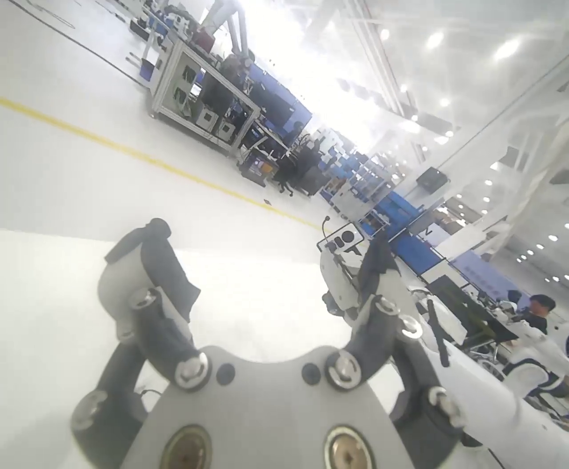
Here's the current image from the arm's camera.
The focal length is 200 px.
[INFO] more distant of the spot at (340, 246) / the spot at (265, 115): the spot at (265, 115)
[INFO] the spot at (102, 333)/the spot at (419, 188) closer to camera: the spot at (102, 333)
[INFO] depth of the spot at (115, 51): 3.35 metres
[INFO] camera range to the spot at (268, 89): 3.01 metres
[INFO] the spot at (204, 292) depth from viewpoint: 0.43 metres
